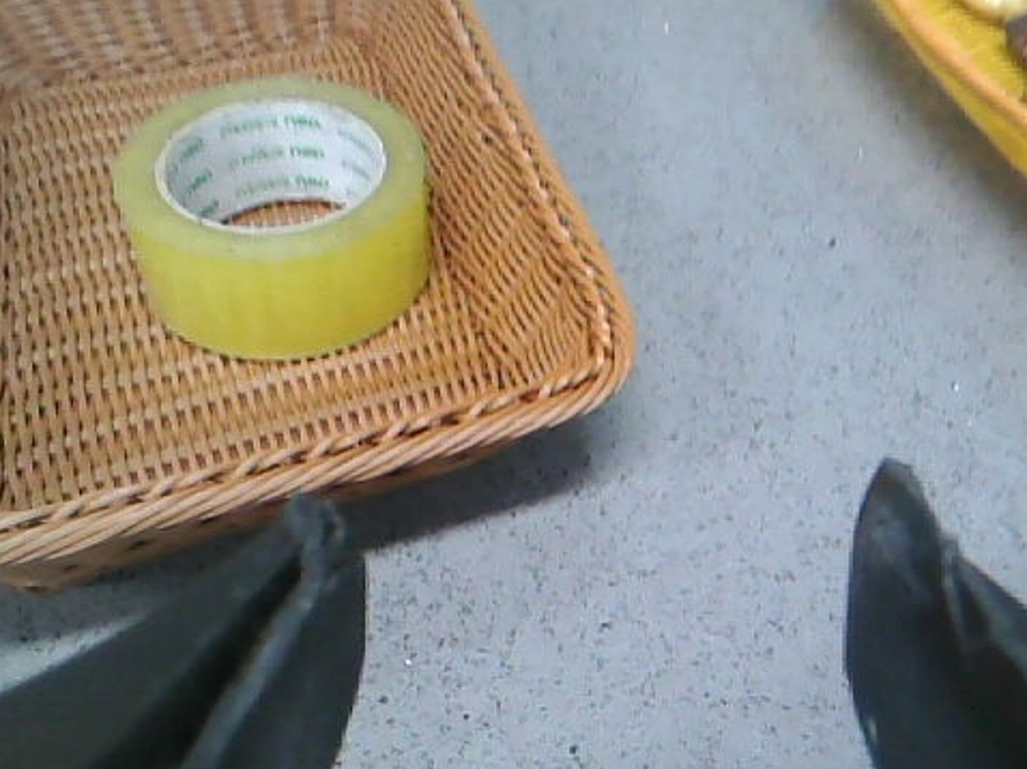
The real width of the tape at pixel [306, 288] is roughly 10 cm.
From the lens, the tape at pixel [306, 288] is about 37 cm away.
